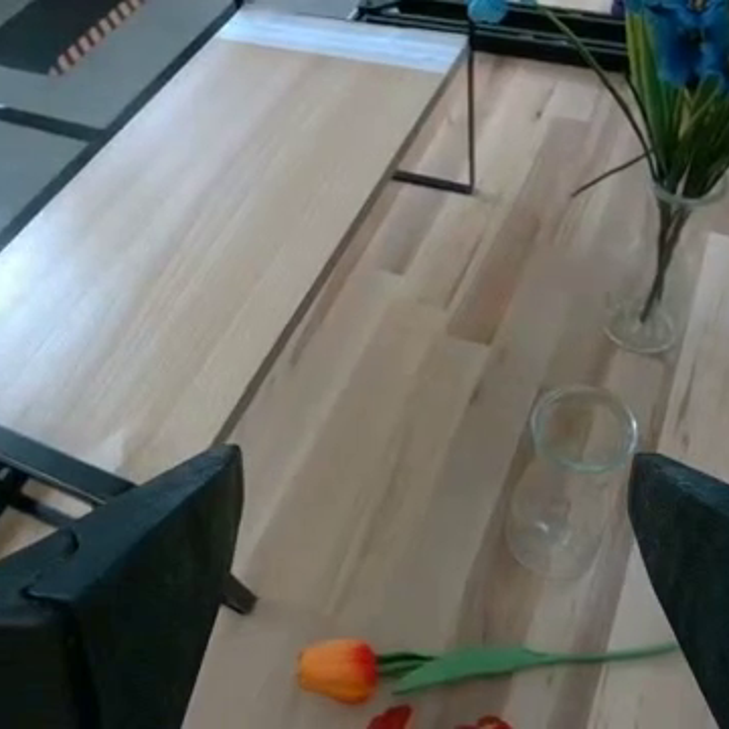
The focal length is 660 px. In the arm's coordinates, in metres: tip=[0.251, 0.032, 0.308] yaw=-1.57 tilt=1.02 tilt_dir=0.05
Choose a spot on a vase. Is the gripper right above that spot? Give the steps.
Vase: at (565, 499)
Spot straight below the gripper: below the image
Gap right in the image ≈ 0.083 m
Gap up in the image ≈ 0.148 m
Image right, in the arm's axes = (cos(yaw), sin(yaw)) = (cos(-1.57), sin(-1.57)) = (0.001, -1.000)
Image up, in the arm's axes = (-sin(yaw), cos(yaw)) = (1.000, 0.001)
Move = gap right × image right + gap up × image up = 0.083 × (0.001, -1.000) + 0.148 × (1.000, 0.001) = (0.148, -0.083) m
Target = tip + move = (0.251, 0.032) + (0.148, -0.083) = (0.399, -0.051) m
Length of the move = √(0.148² + (-0.083)²) = 0.170 m
Lined up (within 0.02 m)? 0.170 ≥ 0.02, so no
